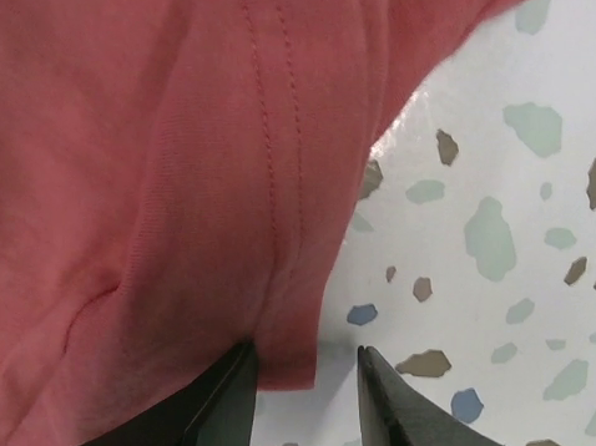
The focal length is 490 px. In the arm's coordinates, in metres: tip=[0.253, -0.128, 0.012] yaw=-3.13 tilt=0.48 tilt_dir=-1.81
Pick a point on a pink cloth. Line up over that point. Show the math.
Pink cloth: at (114, 160)
Spot straight below the gripper: (305, 353)
Gap right in the image ≈ -0.048 m
Gap up in the image ≈ 0.059 m
Image right, in the arm's axes = (cos(yaw), sin(yaw)) = (cos(-3.13), sin(-3.13)) = (-1.000, -0.012)
Image up, in the arm's axes = (-sin(yaw), cos(yaw)) = (0.012, -1.000)
Move = gap right × image right + gap up × image up = -0.048 × (-1.000, -0.012) + 0.059 × (0.012, -1.000) = (0.049, -0.058) m
Target = tip + move = (0.253, -0.128) + (0.049, -0.058) = (0.302, -0.186) m
Length of the move = √(0.049² + (-0.058)²) = 0.076 m
Lined up before moving (within 0.02 m)? 0.076 ≥ 0.02, so no
